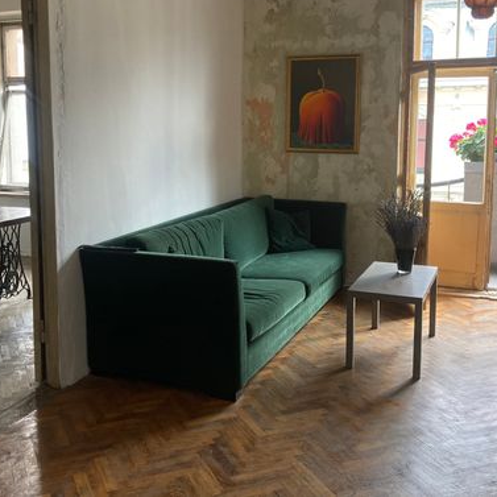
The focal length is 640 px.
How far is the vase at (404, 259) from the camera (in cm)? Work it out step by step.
Endpoints: (405, 247), (405, 273)
Real span: about 17.6 cm
Apparent span = 273 - 247 = 26 px
Distance = focal length * real span / apparent span = 640 * 17.6 / 26 = 433.2 cm
